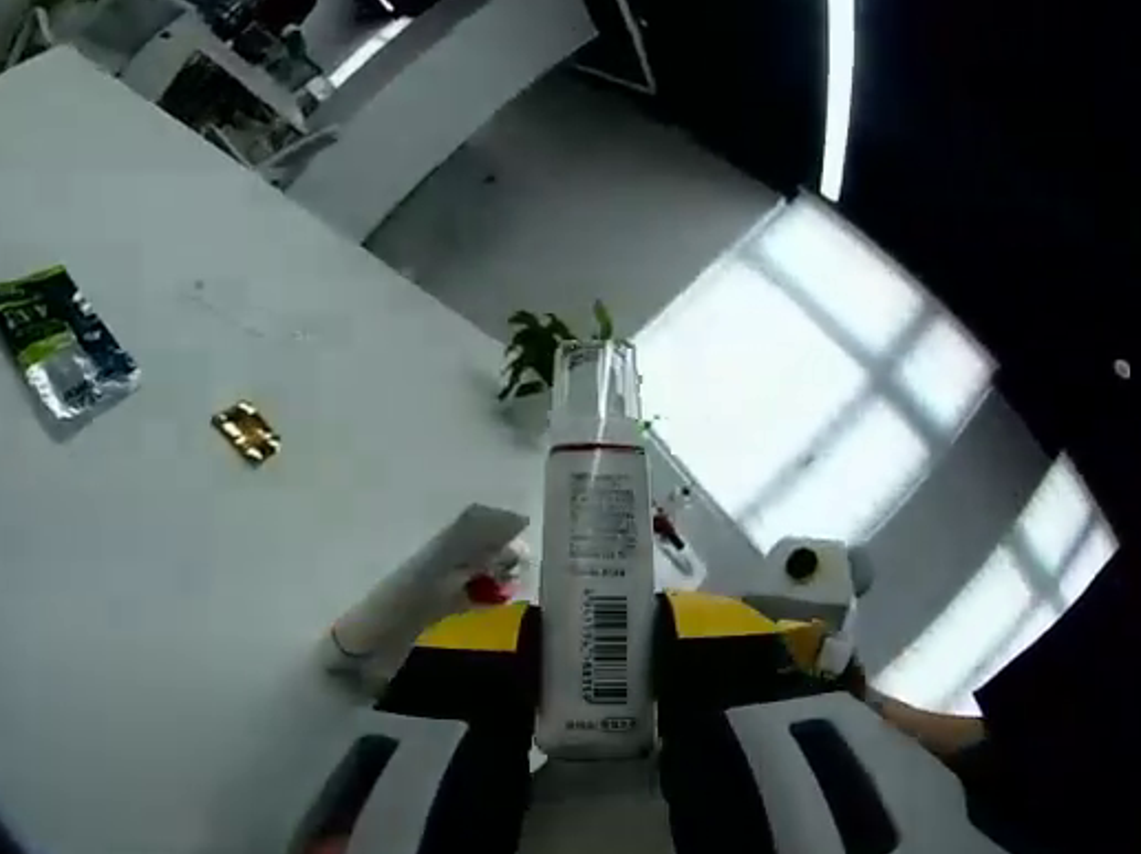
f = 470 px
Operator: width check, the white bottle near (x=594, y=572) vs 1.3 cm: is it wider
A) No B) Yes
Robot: B
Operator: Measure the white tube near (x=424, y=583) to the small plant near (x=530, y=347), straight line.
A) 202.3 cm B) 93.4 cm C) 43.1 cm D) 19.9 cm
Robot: B
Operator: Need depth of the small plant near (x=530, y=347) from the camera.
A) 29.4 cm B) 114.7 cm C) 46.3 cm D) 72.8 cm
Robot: B
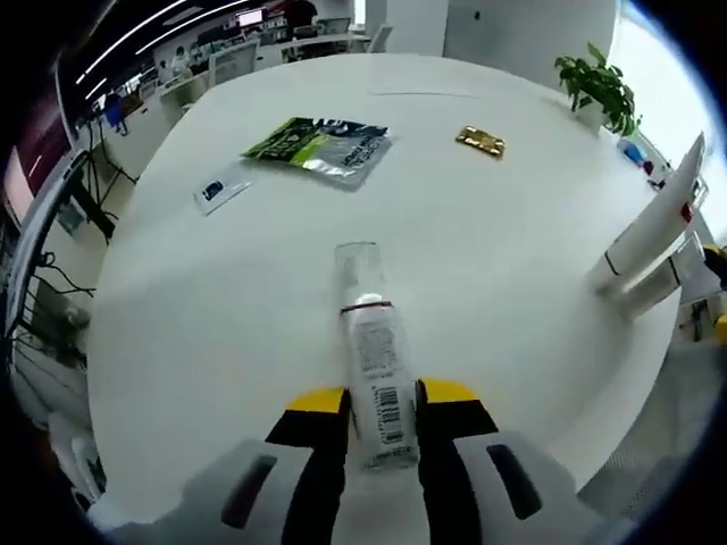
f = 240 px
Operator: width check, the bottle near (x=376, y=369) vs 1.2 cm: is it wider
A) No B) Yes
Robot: B
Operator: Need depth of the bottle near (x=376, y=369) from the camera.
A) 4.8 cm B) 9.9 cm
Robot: B
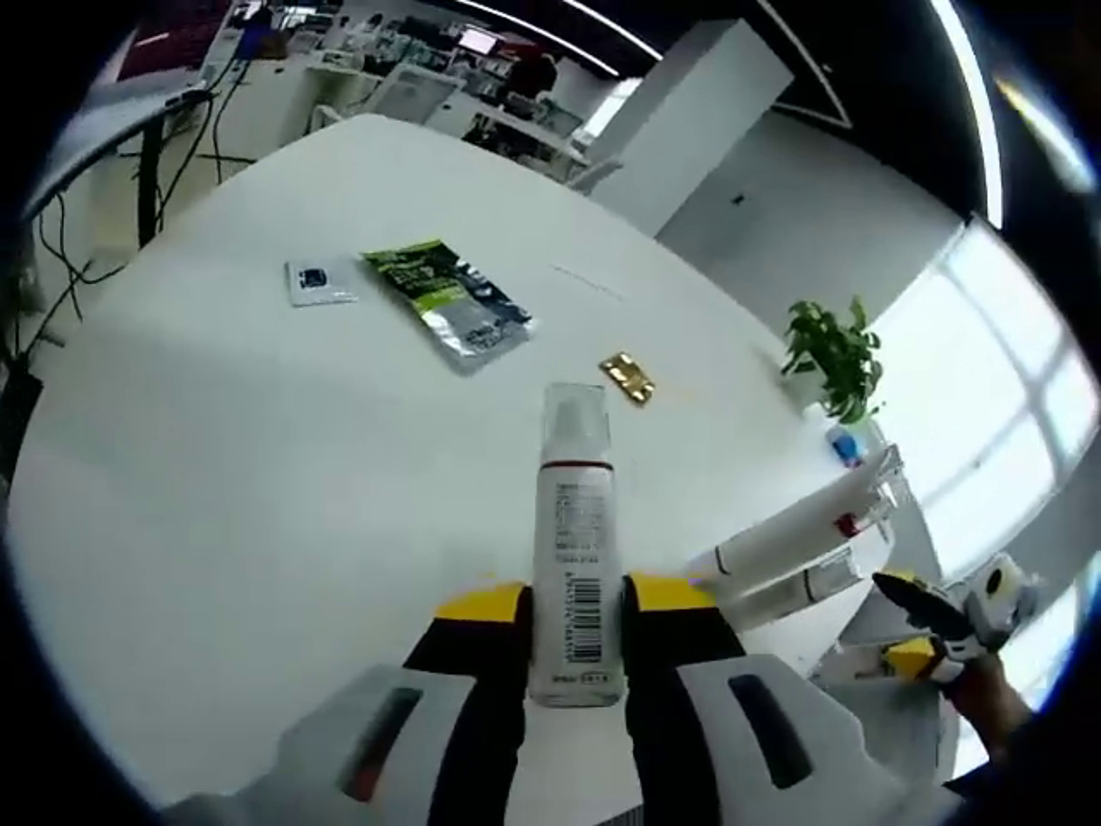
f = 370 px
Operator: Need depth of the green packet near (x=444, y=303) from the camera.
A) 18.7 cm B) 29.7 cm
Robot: B
